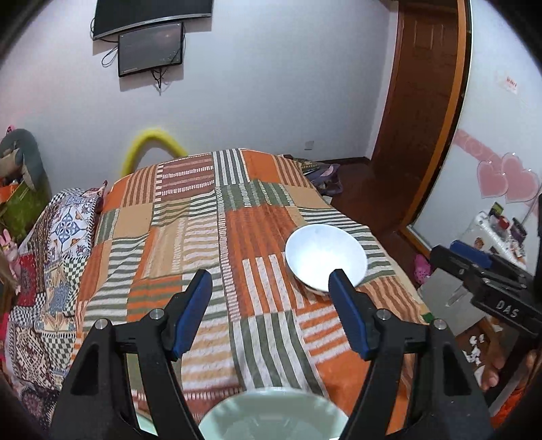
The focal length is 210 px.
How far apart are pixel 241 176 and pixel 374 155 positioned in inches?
77.27

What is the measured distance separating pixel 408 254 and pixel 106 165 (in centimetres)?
213.8

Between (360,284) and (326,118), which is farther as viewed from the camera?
(326,118)

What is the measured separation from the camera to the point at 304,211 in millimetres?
554

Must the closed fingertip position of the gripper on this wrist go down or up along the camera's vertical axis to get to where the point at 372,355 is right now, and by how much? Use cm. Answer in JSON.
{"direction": "down", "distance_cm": 1.7}

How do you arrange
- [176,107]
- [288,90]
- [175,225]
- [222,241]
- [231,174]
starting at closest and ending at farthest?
[222,241]
[175,225]
[231,174]
[176,107]
[288,90]

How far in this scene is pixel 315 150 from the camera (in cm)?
183.9

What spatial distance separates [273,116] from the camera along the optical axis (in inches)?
56.71

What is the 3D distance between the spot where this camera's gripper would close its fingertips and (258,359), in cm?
19.3

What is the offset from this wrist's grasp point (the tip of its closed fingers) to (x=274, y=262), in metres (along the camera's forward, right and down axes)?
(0.228, 0.005, 0.041)

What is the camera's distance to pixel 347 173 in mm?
1956

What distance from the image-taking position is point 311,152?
1.827 m

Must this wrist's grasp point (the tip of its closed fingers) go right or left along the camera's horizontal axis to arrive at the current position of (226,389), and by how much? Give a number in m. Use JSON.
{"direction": "left", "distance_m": 0.059}

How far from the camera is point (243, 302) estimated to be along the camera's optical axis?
305 mm

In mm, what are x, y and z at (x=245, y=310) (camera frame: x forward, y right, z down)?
(294, -40, 140)

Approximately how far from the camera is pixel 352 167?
6.859ft

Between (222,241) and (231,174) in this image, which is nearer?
(222,241)

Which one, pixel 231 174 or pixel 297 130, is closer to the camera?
pixel 231 174

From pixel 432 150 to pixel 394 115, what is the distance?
0.531 metres

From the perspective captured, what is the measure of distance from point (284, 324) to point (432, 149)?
192.3 centimetres

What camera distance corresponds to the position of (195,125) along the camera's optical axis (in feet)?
4.020

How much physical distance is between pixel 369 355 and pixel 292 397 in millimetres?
211

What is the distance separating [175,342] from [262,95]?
1538mm

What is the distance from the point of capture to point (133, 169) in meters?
1.167

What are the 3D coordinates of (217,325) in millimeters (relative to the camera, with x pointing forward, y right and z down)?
(277, -81, 161)

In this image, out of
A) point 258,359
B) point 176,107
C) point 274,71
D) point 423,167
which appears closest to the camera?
point 258,359

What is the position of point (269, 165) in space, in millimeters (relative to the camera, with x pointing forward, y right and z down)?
(704, -8, -185)
